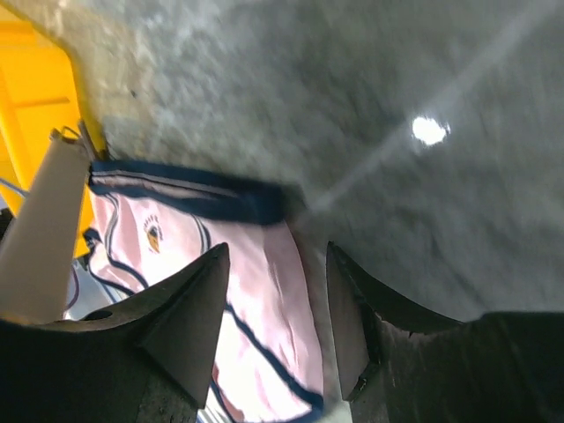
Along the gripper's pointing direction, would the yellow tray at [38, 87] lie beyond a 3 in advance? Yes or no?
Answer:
Yes.
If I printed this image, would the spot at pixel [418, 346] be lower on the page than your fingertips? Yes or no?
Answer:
Yes.
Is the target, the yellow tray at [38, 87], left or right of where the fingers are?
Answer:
left
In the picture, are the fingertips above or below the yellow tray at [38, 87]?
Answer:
Below.
